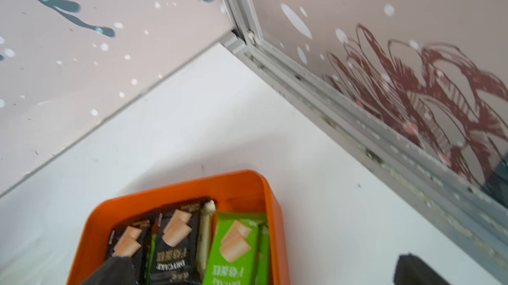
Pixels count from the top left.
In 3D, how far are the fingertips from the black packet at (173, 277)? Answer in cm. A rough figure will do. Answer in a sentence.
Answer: That's about 19 cm.
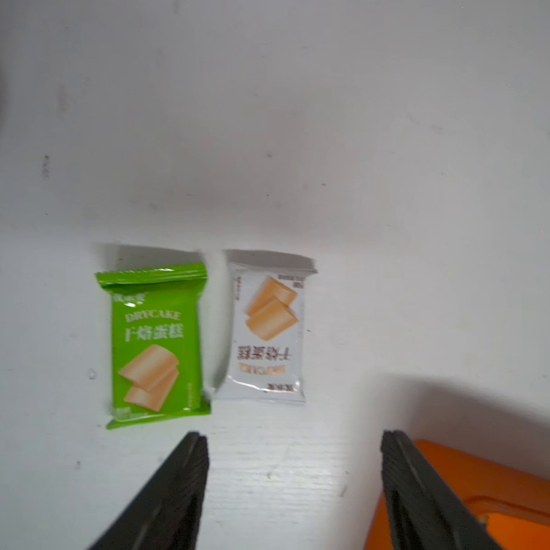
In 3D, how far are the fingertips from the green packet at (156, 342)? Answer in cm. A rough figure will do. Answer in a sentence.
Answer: That's about 11 cm.
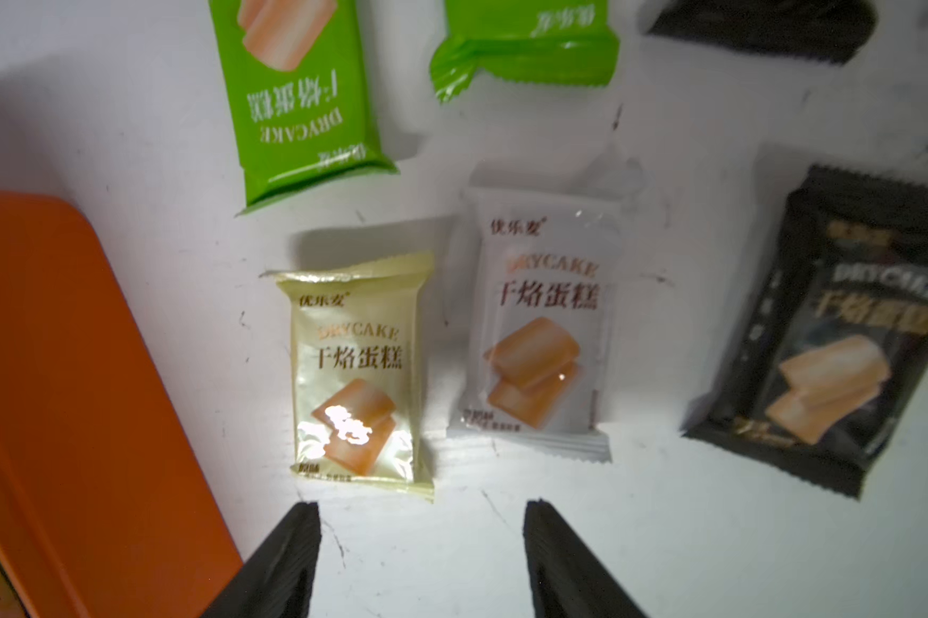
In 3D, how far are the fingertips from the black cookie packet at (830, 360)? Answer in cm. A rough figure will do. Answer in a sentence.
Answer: That's about 13 cm.
